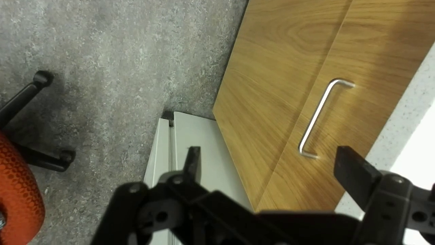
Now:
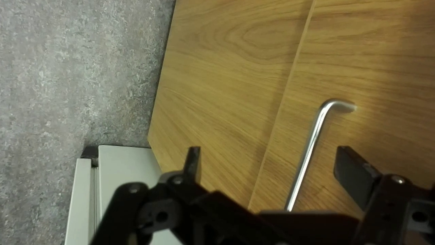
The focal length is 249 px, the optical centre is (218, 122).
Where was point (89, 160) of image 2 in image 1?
[167, 120]
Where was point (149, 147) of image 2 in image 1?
[212, 118]
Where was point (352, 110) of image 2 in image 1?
[352, 87]
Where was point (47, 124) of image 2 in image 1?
[140, 90]
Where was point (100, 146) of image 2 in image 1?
[175, 112]
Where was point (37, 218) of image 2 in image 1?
[125, 160]
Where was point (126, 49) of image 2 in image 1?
[204, 35]
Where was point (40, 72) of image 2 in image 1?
[140, 49]
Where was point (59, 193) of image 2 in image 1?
[142, 144]
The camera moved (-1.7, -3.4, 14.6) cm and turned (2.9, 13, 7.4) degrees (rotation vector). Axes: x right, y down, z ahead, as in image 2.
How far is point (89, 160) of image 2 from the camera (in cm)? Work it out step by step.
Same point in image 1: (167, 120)
Lens distortion: small
Without the rotation = (167, 120) rotated by (-2.9, -13, -7.4) degrees = (105, 144)
Disparity in x = 105 - 89 = 16 px
Pixels from centre = 105 - 218 = -113 px
Depth = (focal length * move right - pixels from centre * move ahead) / disparity = (249 * (-1.7) - (-113) * 14.6) / 16 = (-423.3 - (-1649.8)) / 16 = 1226.5 / 16 = 76.7 cm
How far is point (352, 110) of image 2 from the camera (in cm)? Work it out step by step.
Same point in image 1: (352, 87)
Lens distortion: small
Without the rotation = (352, 87) rotated by (-2.9, -13, -7.4) degrees = (281, 90)
Disparity in x = 281 - 352 = -71 px
Pixels from centre = 281 - 218 = 63 px
Depth = (focal length * move right - pixels from centre * move ahead) / disparity = (249 * (-1.7) - 63 * 14.6) / (-71) = (-423.3 - 919.8) / (-71) = -1343.1 / (-71) = 18.9 cm
